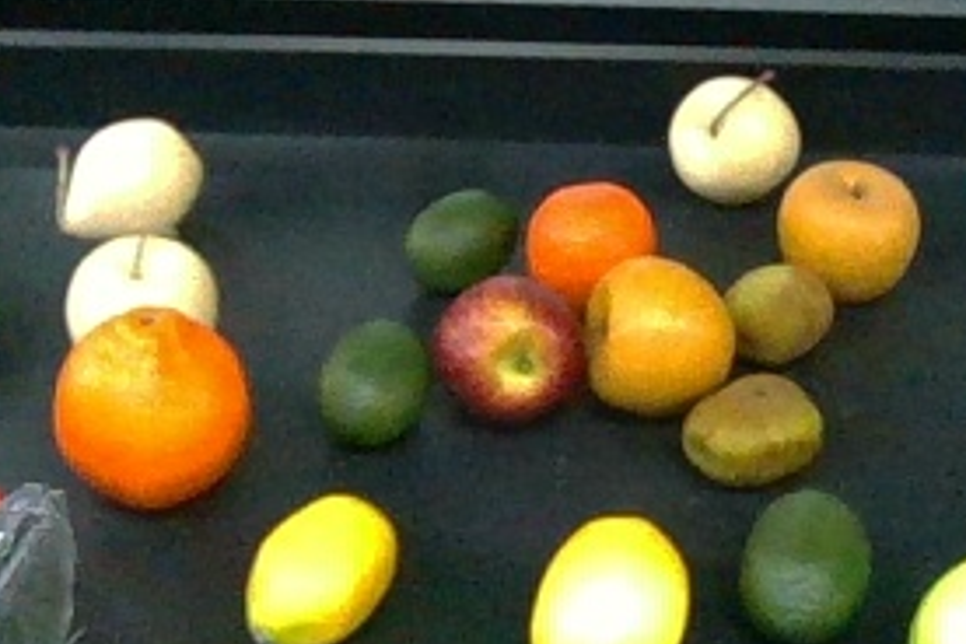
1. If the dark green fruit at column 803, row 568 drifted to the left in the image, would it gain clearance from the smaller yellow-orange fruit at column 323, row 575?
No
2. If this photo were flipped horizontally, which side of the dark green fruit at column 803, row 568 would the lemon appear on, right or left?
Right
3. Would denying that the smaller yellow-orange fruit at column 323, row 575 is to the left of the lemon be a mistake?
Yes
